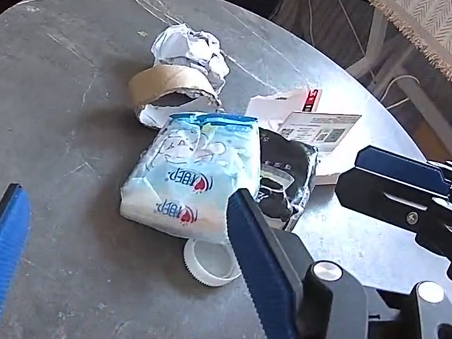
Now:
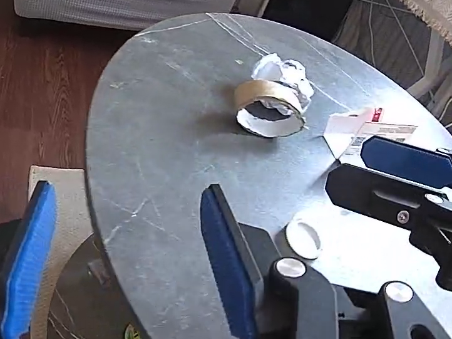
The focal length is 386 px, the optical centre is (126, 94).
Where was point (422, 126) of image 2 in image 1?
[366, 115]
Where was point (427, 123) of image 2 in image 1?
[370, 107]
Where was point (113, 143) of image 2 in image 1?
out of view
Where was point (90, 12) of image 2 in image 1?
out of view
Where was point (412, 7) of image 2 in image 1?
out of view
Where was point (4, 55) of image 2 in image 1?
out of view
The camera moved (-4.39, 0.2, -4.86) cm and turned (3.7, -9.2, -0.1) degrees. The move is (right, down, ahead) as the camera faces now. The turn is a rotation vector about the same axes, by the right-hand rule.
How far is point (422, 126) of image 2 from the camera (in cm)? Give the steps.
In image 1: (366, 115)
Lens distortion: too large to triangulate
Depth by eye: about 37.2 cm
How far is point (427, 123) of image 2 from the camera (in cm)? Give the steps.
In image 1: (370, 107)
Lens distortion: too large to triangulate
Depth by eye: about 38.3 cm
